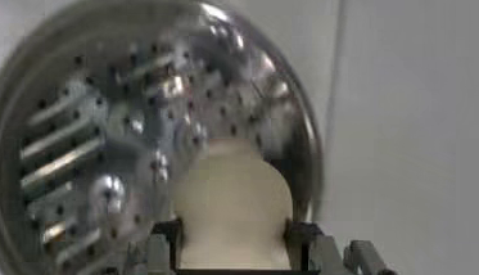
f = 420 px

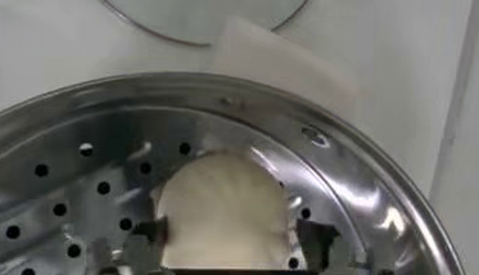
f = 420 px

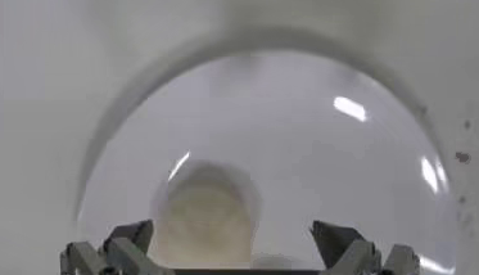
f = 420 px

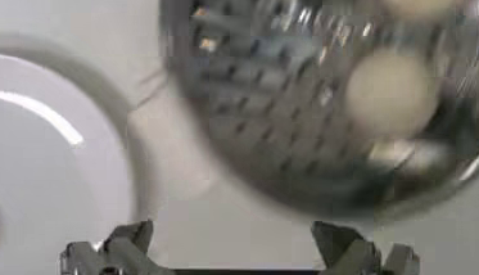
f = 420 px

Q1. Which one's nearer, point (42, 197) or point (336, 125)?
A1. point (336, 125)

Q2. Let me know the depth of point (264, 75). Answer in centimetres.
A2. 36.8

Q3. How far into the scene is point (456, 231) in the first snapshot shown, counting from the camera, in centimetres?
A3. 44.4

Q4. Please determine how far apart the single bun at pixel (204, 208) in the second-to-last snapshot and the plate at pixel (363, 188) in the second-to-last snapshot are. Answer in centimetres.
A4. 13.0

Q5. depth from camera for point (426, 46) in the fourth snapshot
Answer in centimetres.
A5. 37.6

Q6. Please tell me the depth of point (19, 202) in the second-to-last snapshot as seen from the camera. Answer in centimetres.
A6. 31.3

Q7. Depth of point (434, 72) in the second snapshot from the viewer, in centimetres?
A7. 49.2

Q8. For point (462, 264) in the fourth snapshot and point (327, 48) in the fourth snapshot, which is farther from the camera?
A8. point (462, 264) in the fourth snapshot

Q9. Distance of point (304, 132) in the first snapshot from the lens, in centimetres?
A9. 39.1

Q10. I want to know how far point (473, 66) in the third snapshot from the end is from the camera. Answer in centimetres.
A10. 50.1

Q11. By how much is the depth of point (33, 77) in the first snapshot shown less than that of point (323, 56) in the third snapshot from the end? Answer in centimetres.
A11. 10.9

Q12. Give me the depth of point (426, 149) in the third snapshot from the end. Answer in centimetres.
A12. 48.5

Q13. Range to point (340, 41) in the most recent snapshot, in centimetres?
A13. 36.9

